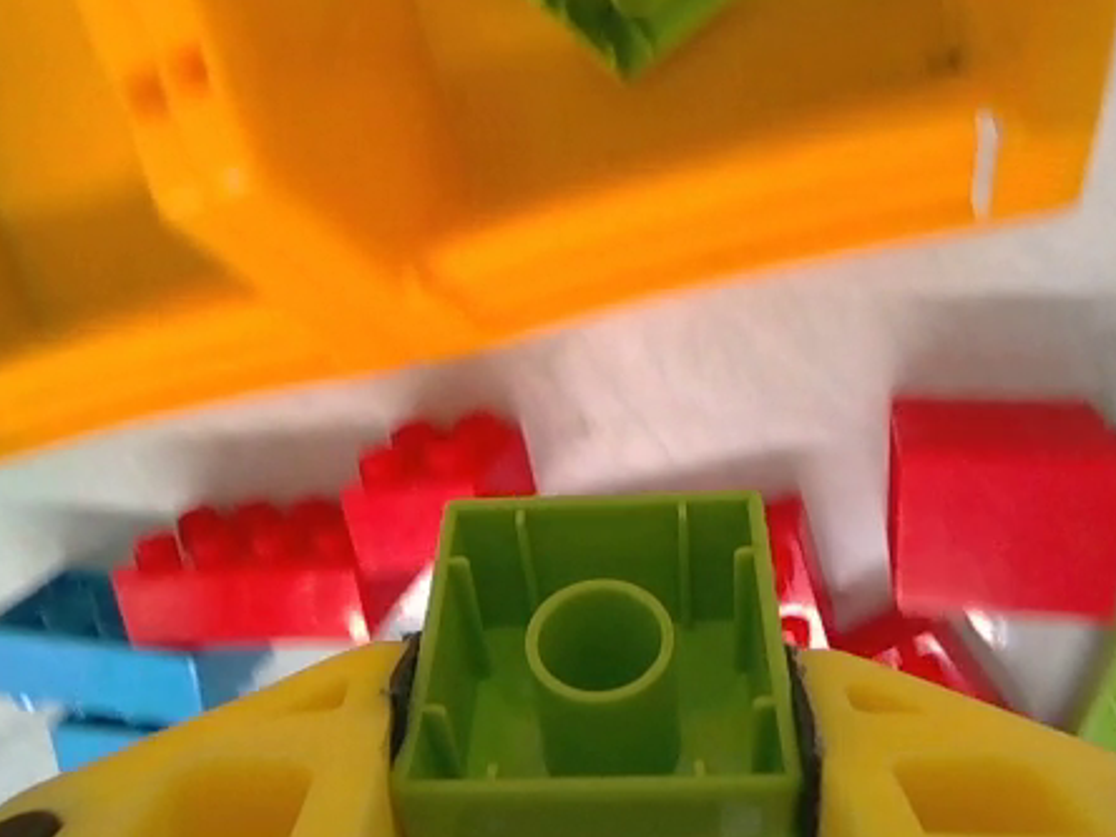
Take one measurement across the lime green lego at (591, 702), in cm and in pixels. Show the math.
Actual size ~ 3.0 cm
Endpoints: (410, 702), (790, 702)
Size in pixels = 790 - 410 = 380 px
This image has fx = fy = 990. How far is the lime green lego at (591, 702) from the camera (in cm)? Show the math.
Depth = focal length * actual size / size in pixels = 990 * 3.0 / 380 = 7.8 cm
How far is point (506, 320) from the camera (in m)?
0.178
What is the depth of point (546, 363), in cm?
22.0
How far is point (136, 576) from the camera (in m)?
0.224
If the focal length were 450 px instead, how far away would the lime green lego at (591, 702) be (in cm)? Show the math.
Depth = focal length * actual size / size in pixels = 450 * 3.0 / 380 = 3.6 cm
